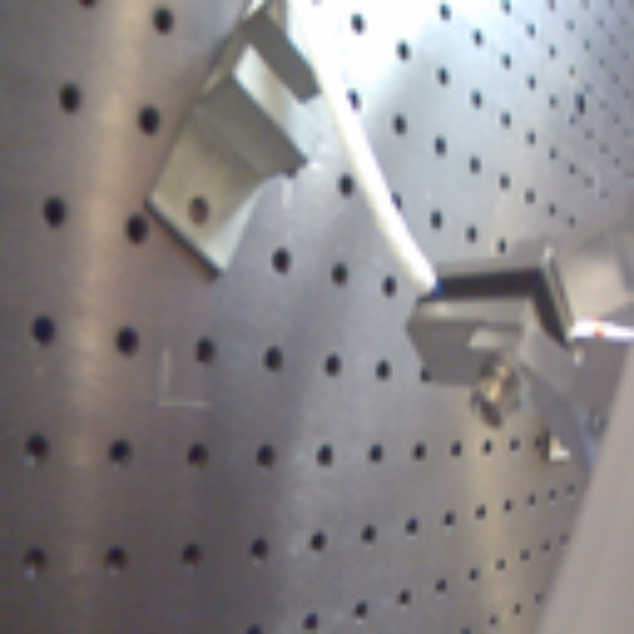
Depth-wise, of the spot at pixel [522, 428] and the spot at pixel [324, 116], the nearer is the spot at pixel [324, 116].
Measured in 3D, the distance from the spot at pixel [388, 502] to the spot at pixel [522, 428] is 0.10 m.
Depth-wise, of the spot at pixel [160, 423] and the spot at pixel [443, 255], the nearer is the spot at pixel [160, 423].
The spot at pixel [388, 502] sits 0.20 m from the camera.
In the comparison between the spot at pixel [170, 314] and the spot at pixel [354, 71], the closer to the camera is the spot at pixel [170, 314].
